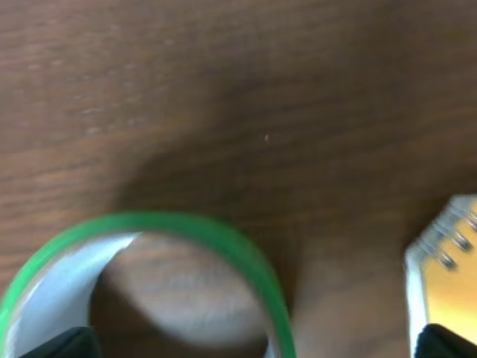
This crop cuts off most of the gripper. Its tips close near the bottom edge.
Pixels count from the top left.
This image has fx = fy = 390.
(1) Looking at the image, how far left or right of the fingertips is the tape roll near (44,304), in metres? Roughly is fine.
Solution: 0.07 m to the left
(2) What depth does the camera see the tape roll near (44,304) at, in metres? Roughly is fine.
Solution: approximately 0.13 m
